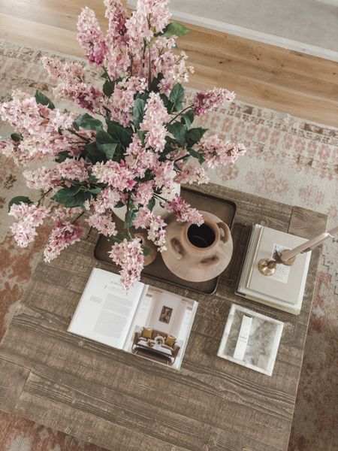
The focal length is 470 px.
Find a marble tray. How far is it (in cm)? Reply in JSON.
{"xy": [255, 340], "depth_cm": 149.7}
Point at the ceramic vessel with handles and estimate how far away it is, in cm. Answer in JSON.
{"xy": [197, 248], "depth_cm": 133.1}
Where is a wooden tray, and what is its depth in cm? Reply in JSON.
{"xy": [158, 263], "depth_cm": 157.3}
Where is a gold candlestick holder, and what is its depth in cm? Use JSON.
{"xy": [273, 263], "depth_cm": 149.9}
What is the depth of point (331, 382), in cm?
196.4
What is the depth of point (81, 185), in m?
1.16
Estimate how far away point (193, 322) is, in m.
1.52
